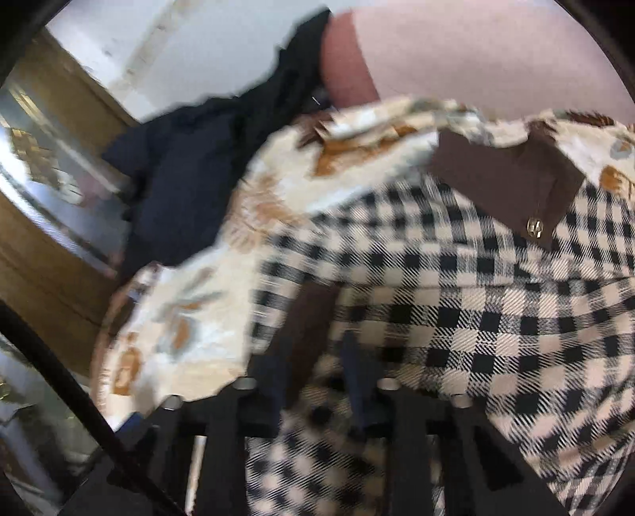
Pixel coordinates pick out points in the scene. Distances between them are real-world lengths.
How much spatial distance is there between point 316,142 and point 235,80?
1.884 feet

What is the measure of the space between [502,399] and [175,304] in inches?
13.44

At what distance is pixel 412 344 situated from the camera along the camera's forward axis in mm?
127

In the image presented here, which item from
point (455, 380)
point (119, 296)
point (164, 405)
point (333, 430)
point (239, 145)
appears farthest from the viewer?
point (119, 296)

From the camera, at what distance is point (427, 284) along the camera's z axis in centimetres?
14.2

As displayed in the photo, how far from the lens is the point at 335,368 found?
0.487ft

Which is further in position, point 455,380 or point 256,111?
point 256,111

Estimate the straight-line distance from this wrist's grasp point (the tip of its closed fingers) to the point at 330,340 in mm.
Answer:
31

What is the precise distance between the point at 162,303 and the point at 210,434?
330 mm

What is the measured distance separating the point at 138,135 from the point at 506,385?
59.3cm

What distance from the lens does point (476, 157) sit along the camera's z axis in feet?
0.58

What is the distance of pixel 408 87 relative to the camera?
0.882ft

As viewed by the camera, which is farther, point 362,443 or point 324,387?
point 324,387

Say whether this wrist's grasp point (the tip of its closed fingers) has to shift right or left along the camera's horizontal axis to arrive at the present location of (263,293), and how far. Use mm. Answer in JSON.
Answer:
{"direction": "left", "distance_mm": 41}

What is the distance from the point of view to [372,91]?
0.30m

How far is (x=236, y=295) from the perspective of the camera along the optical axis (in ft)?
0.81

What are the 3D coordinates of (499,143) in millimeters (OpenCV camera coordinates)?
(221, -155, 196)

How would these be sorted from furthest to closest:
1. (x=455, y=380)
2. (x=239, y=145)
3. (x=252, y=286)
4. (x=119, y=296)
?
(x=119, y=296), (x=239, y=145), (x=252, y=286), (x=455, y=380)

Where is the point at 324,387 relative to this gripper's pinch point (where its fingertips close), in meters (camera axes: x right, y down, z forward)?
(0.007, 0.037, 0.018)

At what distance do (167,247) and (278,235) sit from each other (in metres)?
0.22

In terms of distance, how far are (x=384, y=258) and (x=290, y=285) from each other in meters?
0.07

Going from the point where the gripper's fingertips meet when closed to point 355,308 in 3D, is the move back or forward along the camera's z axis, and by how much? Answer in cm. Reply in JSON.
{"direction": "forward", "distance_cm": 3.0}

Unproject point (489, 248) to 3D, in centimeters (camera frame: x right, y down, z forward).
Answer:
(12.2, -1.8, 13.6)

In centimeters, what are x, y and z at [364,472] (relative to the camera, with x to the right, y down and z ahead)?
(3.1, 11.9, 10.9)

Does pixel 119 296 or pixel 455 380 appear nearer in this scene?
pixel 455 380

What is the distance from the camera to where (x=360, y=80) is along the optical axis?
29.5cm

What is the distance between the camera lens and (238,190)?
0.35 metres
